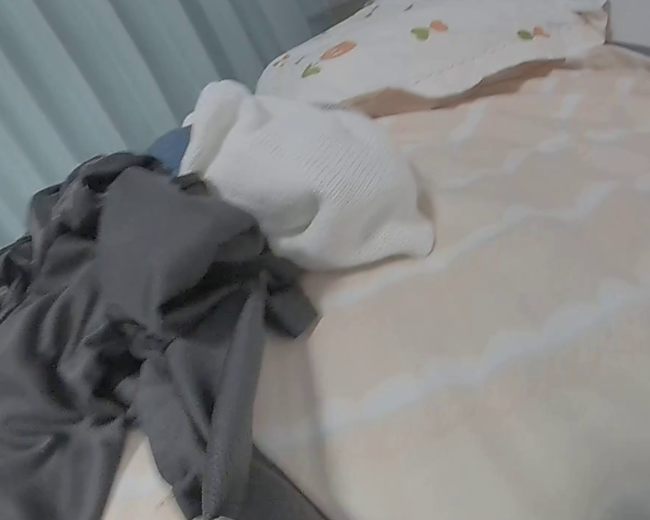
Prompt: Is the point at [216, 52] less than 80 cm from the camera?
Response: no

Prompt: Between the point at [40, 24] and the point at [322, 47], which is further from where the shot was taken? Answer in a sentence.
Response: The point at [40, 24] is deeper.

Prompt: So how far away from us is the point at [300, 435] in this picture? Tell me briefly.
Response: Estimated at 15.3 cm.

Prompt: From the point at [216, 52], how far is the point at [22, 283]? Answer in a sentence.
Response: That's roughly 125.2 cm.

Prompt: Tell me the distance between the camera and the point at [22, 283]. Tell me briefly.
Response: About 22.2 cm.

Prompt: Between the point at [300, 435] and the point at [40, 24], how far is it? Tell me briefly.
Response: 152.0 cm

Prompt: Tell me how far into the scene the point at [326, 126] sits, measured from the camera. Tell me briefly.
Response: 23.5 cm or so.

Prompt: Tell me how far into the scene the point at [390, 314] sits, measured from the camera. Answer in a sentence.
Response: I'd estimate 20.3 cm.

